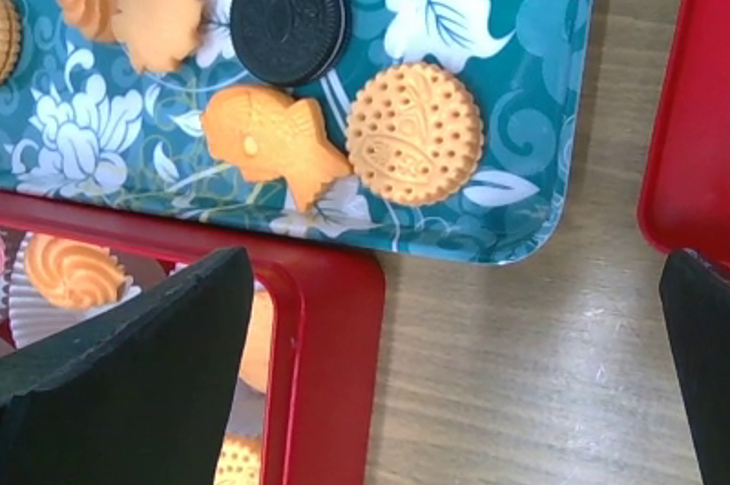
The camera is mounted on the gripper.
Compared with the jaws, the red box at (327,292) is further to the left in the image.
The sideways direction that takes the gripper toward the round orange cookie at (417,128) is left.
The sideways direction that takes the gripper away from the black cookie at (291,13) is right.
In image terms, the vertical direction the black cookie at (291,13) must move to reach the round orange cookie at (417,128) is down.
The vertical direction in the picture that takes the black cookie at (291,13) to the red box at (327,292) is down.
